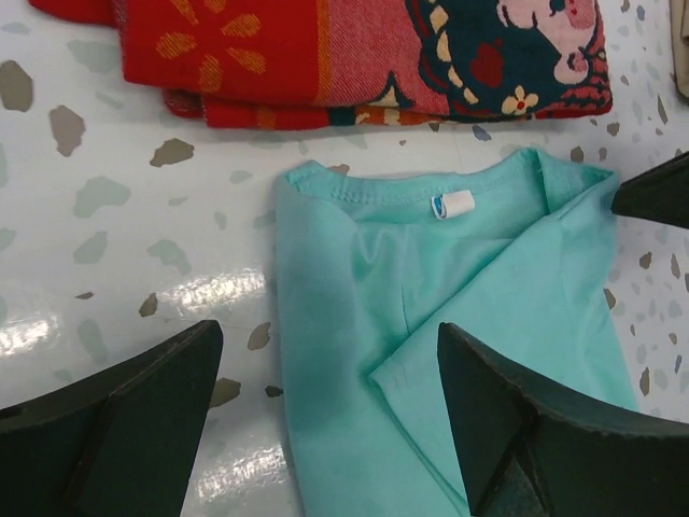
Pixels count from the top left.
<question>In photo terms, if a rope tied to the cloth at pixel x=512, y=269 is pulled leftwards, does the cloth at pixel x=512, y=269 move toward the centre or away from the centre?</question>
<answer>toward the centre</answer>
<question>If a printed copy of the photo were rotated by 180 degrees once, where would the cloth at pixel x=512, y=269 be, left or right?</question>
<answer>left</answer>
